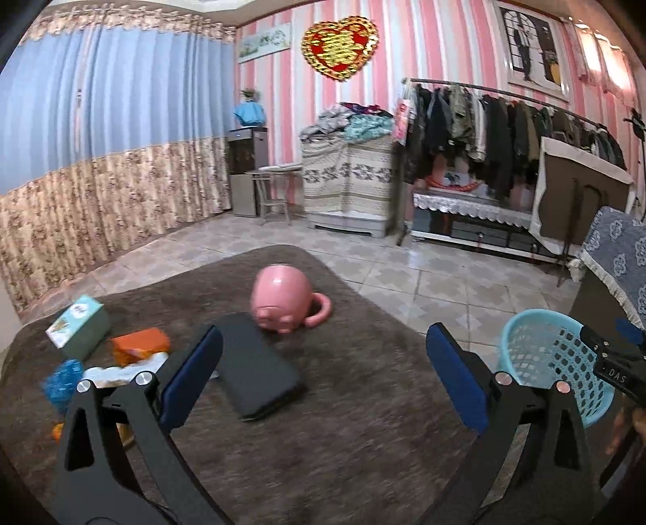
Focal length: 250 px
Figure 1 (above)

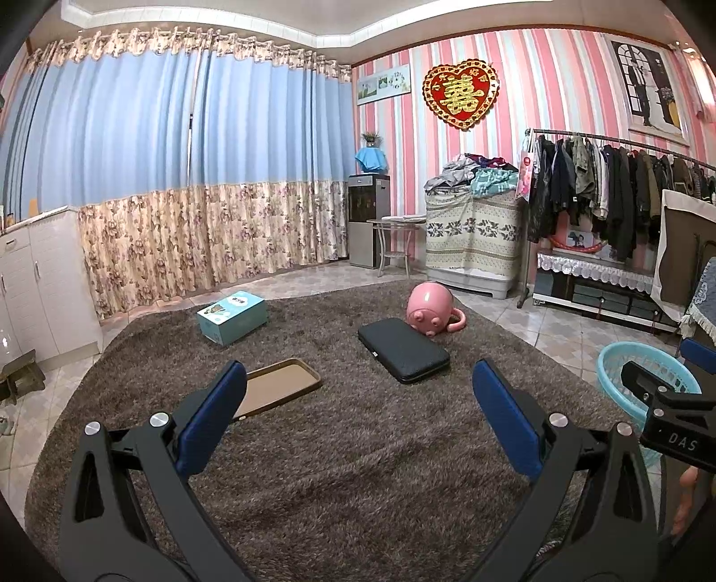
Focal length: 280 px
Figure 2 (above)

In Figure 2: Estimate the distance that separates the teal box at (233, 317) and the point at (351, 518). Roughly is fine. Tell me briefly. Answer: 1 foot
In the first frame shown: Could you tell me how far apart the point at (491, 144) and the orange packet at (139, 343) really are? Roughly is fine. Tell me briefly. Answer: They're about 7 feet apart.
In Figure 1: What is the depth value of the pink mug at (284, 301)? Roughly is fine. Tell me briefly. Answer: It's 1 foot away.
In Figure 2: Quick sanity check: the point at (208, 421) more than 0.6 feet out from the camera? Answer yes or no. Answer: No
